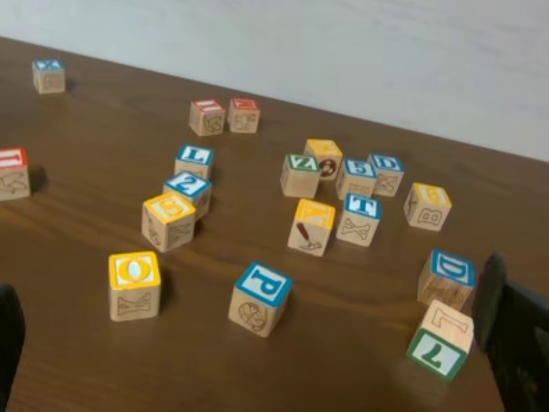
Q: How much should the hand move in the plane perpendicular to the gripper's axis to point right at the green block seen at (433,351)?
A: 11.8 cm right; 15.7 cm down.
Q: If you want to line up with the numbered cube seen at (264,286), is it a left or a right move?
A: Right.
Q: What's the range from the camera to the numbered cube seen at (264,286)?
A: 28.3 cm.
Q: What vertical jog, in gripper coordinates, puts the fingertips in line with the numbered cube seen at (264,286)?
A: 11.8 cm down.
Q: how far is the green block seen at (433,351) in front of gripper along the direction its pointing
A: 13.7 cm.
